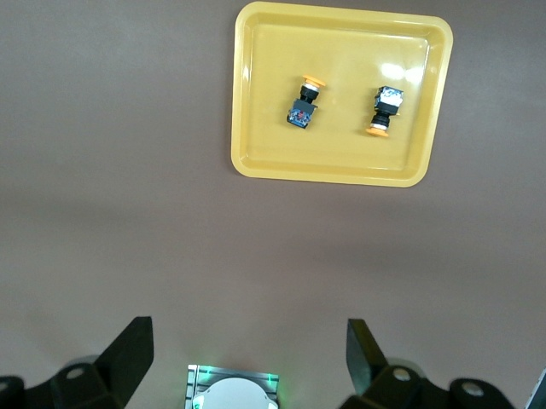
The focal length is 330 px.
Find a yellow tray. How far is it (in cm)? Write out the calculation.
Pixel: (248, 93)
Edges: (233, 87), (439, 103)
Size in pixels = sqrt((439 - 233)^2 + (103 - 87)^2) = 207 px
Actual size ≈ 33.4 cm
Distance = focal length * actual size / size in pixels = 330 * 33.4 / 207 = 53.2 cm
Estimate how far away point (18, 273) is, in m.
0.633
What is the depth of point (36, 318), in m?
0.663
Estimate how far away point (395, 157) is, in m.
0.582
